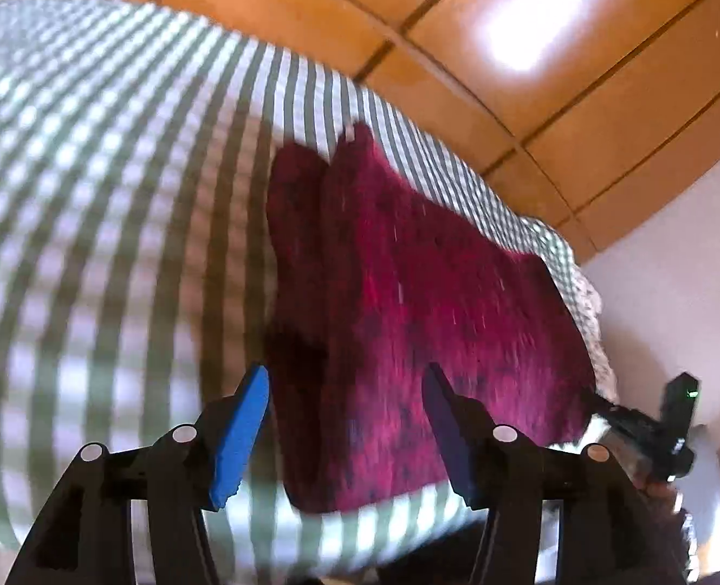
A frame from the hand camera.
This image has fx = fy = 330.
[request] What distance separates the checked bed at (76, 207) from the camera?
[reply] approximately 5.5 inches
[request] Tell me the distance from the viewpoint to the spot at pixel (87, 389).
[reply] approximately 4.2 inches
